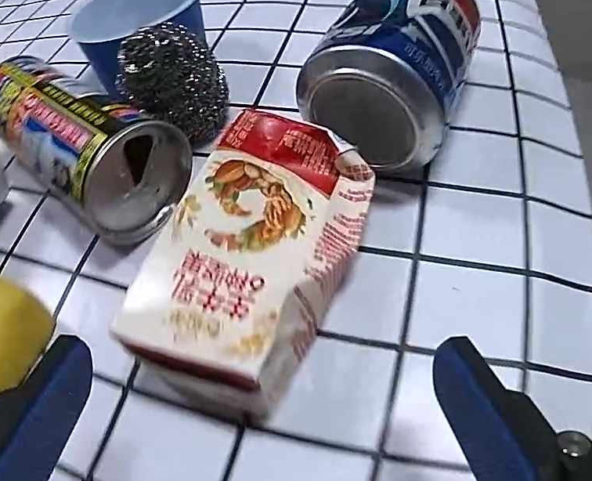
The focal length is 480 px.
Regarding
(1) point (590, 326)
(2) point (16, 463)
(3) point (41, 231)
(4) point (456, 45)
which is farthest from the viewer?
(3) point (41, 231)

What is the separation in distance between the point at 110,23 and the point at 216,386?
0.24 metres

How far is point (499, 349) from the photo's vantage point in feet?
0.52

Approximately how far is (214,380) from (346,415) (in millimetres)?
47

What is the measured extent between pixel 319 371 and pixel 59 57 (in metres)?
0.30

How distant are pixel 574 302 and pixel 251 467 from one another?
0.442 ft

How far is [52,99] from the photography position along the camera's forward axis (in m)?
0.19

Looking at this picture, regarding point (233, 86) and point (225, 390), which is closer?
point (225, 390)

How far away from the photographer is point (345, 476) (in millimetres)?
140

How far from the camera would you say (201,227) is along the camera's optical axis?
0.16 meters

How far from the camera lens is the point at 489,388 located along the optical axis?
9.2 centimetres

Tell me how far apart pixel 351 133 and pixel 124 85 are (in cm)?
10.4

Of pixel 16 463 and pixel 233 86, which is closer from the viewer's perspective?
pixel 16 463

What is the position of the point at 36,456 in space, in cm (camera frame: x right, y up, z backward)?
(-5.2, -4.5, -8.1)

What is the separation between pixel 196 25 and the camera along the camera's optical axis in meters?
0.24

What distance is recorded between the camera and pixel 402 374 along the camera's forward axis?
0.16 meters

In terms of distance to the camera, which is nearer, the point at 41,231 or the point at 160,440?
the point at 160,440

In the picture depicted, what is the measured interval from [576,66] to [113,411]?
73.46 inches

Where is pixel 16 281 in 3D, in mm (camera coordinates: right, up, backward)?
(-129, -21, -196)

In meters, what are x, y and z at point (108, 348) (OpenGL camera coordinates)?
(-0.072, -0.043, -0.173)

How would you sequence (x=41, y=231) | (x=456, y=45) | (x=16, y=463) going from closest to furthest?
1. (x=16, y=463)
2. (x=456, y=45)
3. (x=41, y=231)

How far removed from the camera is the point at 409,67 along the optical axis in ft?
0.53

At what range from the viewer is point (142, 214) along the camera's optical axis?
195mm
